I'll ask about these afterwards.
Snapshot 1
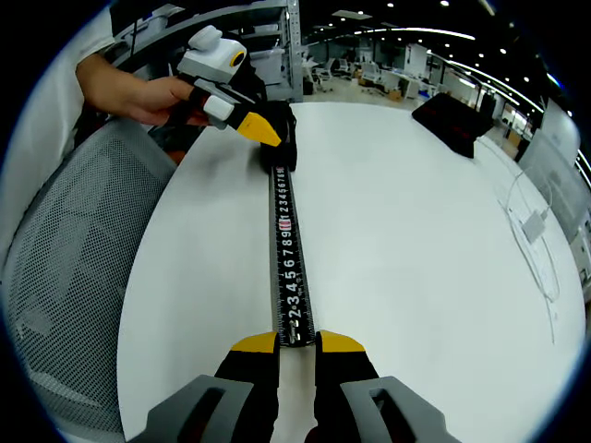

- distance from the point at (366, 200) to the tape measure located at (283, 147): 12 cm
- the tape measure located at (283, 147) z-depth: 22 cm
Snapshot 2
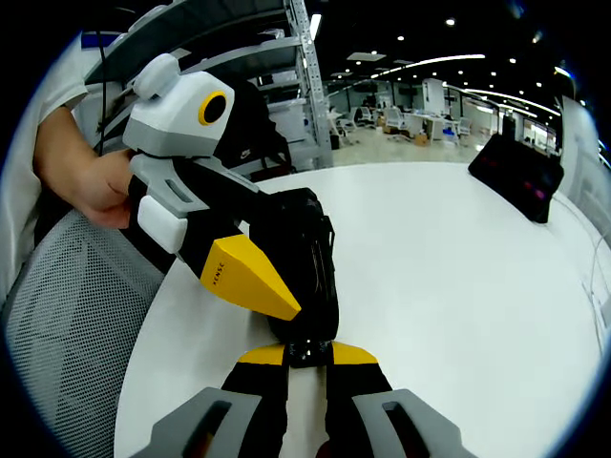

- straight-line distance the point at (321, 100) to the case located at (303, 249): 83 cm
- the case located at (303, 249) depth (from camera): 12 cm
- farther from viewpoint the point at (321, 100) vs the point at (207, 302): The point at (321, 100)
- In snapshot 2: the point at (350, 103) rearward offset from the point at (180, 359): 452 cm
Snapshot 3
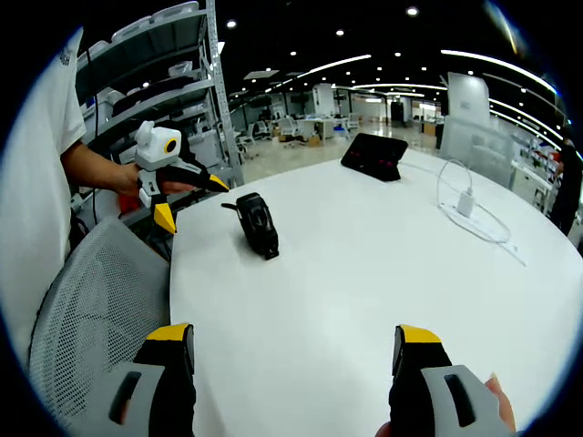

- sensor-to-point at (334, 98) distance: 496 cm
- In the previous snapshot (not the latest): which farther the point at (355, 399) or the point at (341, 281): The point at (341, 281)
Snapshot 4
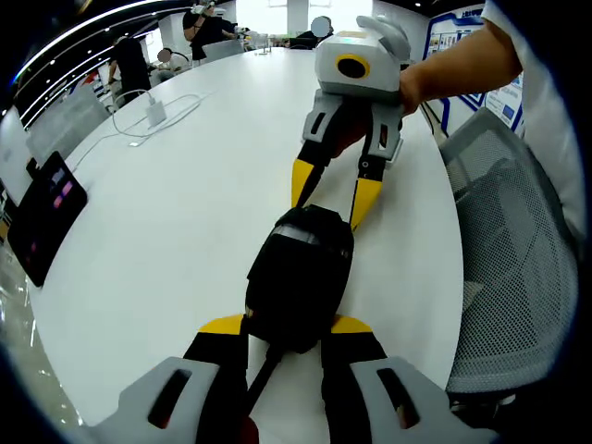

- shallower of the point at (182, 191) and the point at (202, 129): The point at (182, 191)
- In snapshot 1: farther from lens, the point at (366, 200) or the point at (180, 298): The point at (366, 200)
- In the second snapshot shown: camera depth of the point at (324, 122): 76 cm
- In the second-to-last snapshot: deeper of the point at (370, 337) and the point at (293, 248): The point at (293, 248)
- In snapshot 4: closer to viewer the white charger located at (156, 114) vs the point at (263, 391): The point at (263, 391)
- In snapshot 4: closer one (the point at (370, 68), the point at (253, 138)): The point at (370, 68)
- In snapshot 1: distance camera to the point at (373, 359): 11 cm
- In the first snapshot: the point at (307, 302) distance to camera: 13 cm
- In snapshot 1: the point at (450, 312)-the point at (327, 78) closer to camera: The point at (450, 312)
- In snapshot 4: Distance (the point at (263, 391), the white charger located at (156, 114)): 52 cm
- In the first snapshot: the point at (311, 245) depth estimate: 17 cm
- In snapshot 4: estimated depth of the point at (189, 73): 71 cm
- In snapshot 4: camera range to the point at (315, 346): 13 cm
